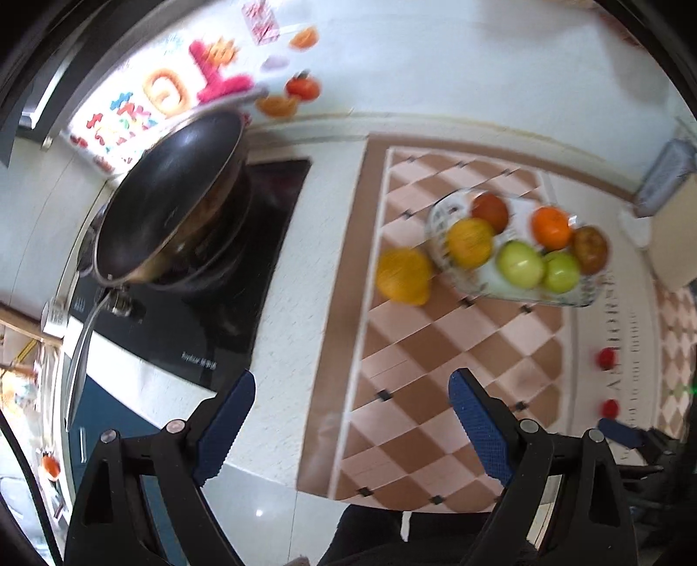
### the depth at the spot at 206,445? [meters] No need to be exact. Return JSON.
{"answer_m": 0.07}

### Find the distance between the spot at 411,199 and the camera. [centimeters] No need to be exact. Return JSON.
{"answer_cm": 37}

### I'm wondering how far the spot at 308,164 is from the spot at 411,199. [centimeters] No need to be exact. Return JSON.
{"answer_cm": 20}

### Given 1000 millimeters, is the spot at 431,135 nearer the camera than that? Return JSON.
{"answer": true}

